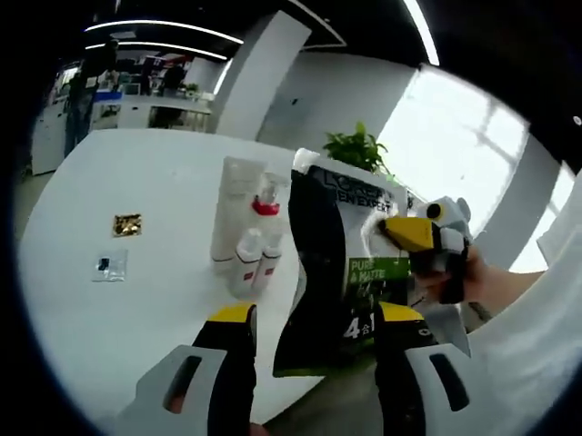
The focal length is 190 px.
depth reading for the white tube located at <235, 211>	229mm
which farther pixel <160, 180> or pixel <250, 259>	pixel <160, 180>
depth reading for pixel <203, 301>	226mm
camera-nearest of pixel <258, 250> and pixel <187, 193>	pixel <258, 250>
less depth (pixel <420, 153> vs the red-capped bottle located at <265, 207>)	the red-capped bottle located at <265, 207>
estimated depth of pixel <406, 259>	146mm
